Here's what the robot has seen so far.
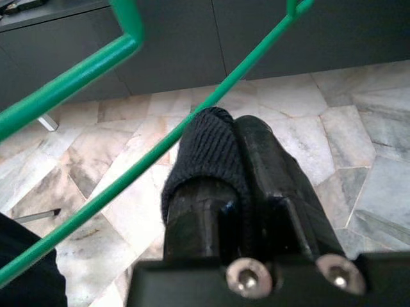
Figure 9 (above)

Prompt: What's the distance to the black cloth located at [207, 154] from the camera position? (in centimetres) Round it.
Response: 7

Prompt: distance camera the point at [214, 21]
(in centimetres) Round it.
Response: 71

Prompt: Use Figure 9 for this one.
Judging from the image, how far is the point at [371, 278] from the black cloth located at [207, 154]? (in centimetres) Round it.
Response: 5

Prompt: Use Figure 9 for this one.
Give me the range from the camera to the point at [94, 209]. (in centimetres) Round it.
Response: 11

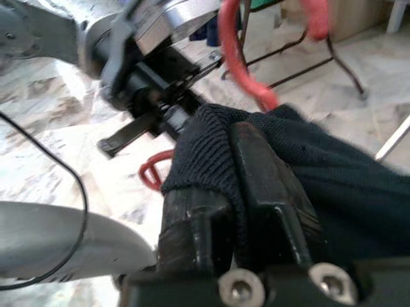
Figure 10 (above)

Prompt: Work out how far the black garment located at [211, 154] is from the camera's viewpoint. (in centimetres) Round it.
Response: 7

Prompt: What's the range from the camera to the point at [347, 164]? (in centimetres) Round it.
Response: 9

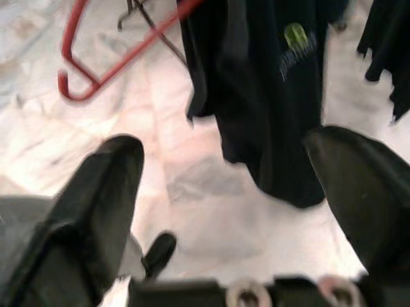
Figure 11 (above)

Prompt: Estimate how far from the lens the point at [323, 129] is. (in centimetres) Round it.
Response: 9

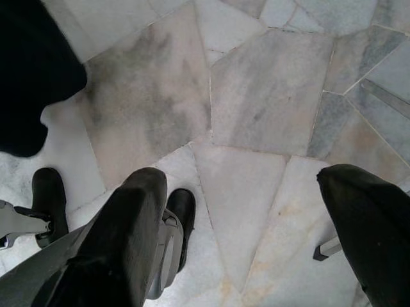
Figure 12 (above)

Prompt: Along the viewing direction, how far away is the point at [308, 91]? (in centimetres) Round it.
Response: 61

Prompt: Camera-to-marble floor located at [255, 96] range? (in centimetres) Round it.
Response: 61

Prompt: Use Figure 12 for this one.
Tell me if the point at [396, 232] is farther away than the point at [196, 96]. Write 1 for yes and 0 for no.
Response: 0

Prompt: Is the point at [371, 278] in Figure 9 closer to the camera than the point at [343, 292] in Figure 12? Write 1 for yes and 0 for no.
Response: 1

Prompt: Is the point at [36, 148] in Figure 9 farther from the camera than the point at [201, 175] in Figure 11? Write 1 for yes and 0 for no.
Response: 1

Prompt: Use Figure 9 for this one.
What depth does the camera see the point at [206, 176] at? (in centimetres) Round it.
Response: 7

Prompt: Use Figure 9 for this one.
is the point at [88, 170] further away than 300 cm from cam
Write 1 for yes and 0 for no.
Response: 0

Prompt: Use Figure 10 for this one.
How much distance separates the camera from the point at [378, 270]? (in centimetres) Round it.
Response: 6

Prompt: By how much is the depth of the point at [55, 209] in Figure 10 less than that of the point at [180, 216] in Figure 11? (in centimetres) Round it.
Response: 47

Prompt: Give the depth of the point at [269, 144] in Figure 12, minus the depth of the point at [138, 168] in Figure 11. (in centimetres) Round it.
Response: 52

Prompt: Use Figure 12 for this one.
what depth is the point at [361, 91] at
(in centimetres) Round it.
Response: 61

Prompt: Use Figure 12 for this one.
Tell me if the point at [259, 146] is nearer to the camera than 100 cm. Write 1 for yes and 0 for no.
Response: 1

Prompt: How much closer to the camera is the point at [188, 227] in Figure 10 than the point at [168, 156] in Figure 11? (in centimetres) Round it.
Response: 84

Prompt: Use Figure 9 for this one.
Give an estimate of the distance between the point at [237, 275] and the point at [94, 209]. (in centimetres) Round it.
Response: 7

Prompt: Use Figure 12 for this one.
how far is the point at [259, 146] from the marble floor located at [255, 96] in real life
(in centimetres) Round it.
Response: 12

